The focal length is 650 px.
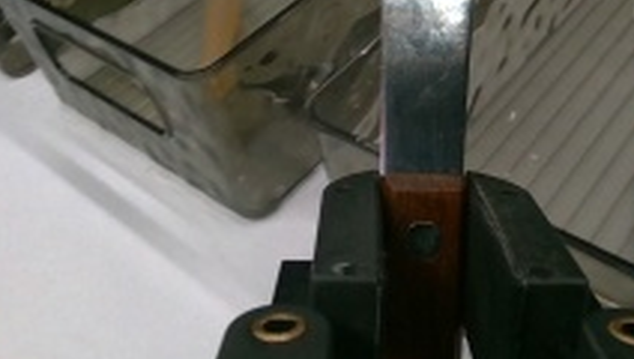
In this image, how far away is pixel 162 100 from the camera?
0.233 m

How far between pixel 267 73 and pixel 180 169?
0.071 meters

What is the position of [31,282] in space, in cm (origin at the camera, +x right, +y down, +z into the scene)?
(-11.3, 4.1, 26.4)

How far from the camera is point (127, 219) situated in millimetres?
276

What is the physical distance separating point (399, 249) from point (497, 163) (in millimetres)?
182

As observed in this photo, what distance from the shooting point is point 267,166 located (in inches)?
9.80

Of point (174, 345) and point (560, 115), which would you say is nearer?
point (174, 345)

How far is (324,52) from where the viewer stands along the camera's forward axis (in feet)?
0.803

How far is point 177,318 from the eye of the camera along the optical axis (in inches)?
9.40

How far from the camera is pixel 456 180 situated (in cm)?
8.8

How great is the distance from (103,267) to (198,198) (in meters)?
0.046

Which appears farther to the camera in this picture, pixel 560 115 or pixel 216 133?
pixel 560 115

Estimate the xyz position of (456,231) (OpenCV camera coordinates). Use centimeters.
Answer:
(1.9, 0.7, 8.8)

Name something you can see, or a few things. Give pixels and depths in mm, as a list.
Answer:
- wooden-handled steel knife [426, 28]: 86 mm

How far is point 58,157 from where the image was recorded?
0.312 m

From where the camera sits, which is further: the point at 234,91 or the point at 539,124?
the point at 539,124

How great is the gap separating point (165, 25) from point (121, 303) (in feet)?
0.593

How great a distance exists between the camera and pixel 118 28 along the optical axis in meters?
0.352
